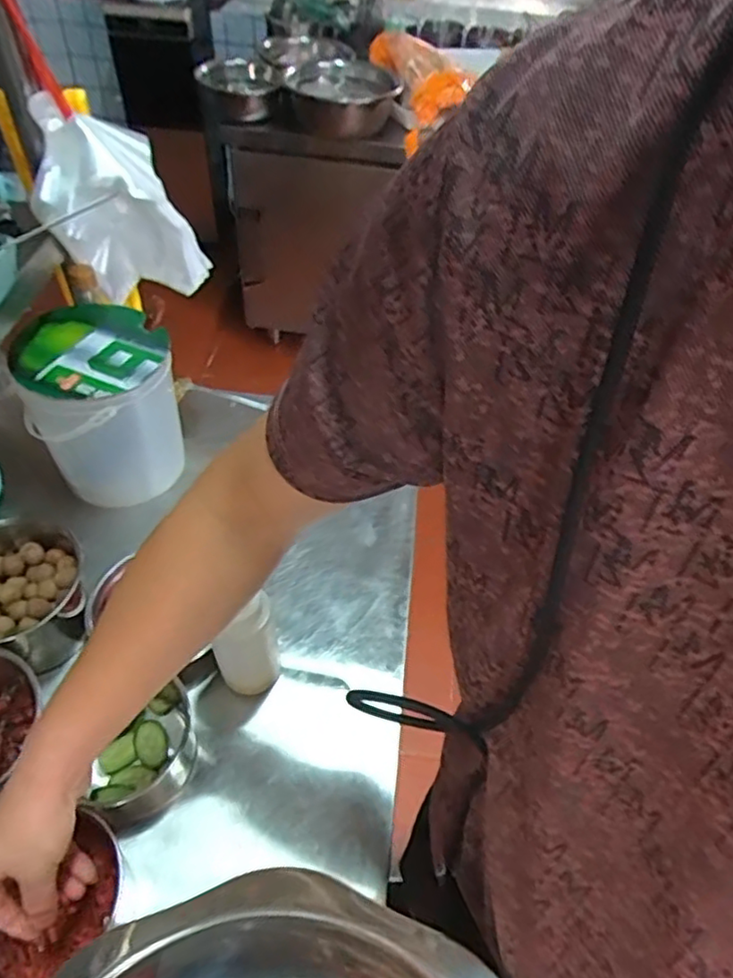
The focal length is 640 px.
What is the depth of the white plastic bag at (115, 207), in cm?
77.6
